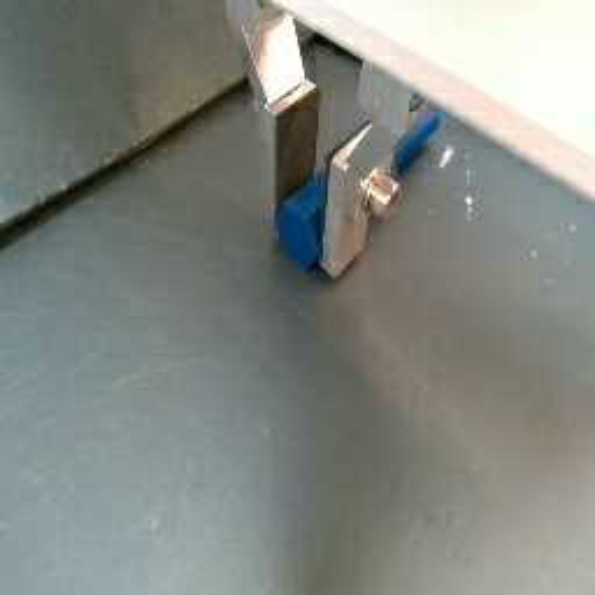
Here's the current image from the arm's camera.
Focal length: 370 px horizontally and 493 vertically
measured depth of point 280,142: 13.9cm
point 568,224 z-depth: 16.0cm
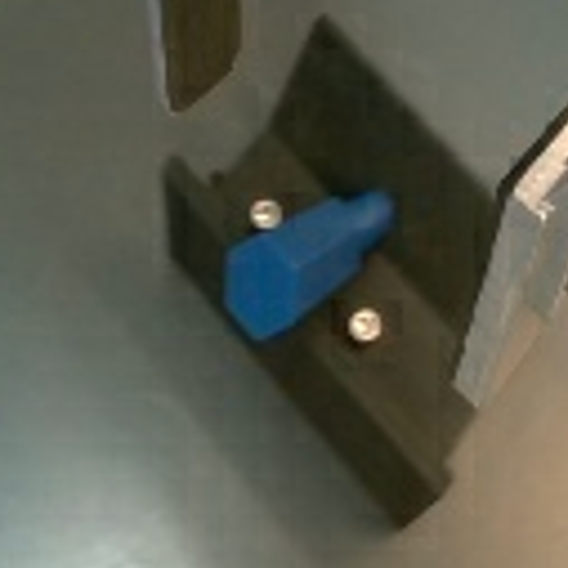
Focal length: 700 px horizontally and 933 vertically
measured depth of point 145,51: 30.6cm
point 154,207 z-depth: 28.3cm
